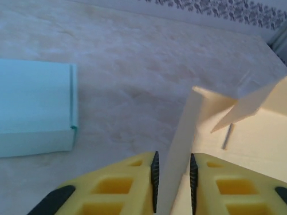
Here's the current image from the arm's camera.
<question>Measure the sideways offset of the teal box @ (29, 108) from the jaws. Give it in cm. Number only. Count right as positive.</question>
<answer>-15.0</answer>
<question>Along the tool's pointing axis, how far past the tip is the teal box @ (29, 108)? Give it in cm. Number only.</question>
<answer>12.6</answer>
